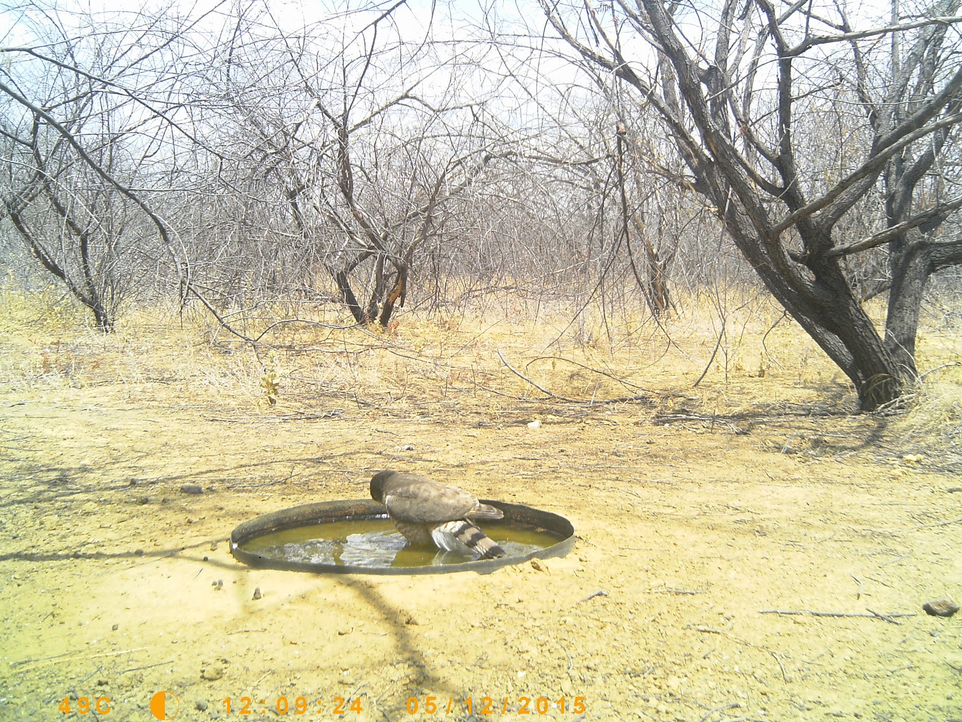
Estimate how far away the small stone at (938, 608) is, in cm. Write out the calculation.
Edges: (922, 607), (959, 607)
Actual size ≈ 12.7 cm
Size in the image = 959 − 922 = 37 px
Focal length ≈ 750 px
Distance = focal length × actual size ÷ size in the image = 750 × 12.7 ÷ 37 = 257.4 cm
